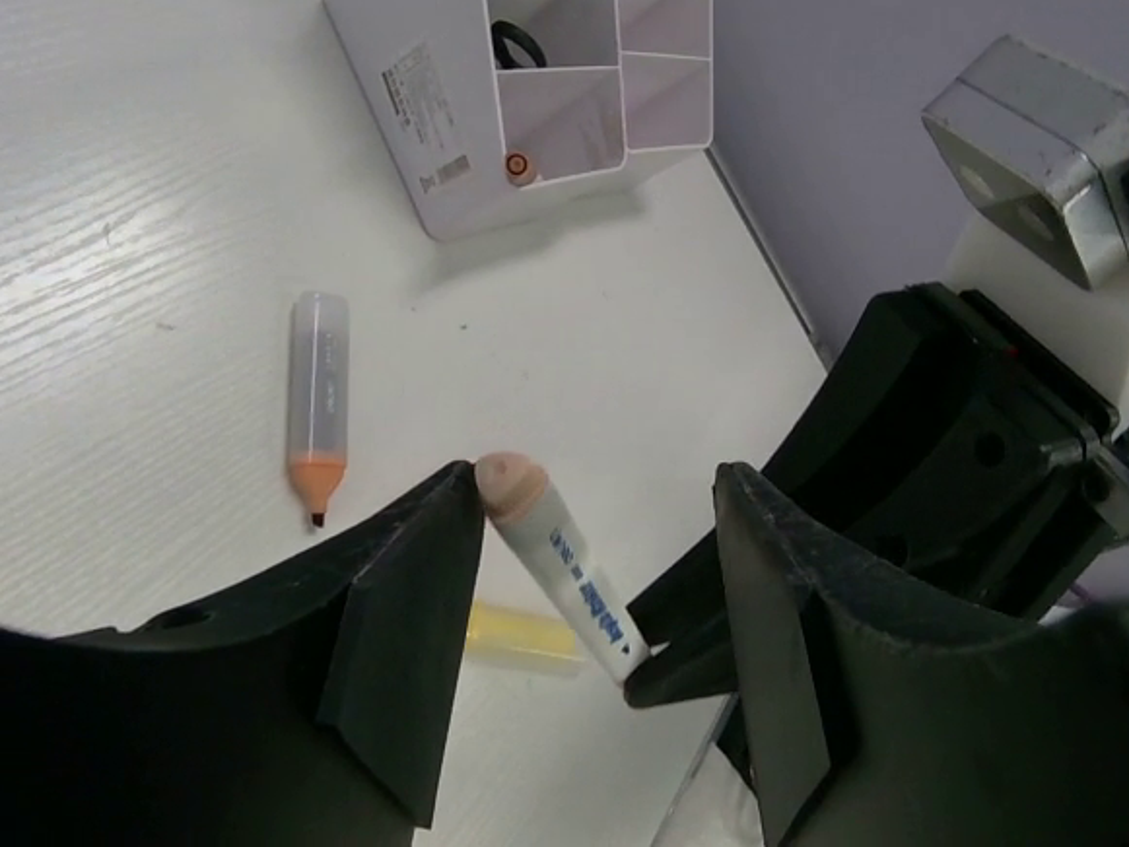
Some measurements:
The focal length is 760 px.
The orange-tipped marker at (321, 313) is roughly 2.3 cm across.
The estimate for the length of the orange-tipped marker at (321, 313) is 10.2 cm.
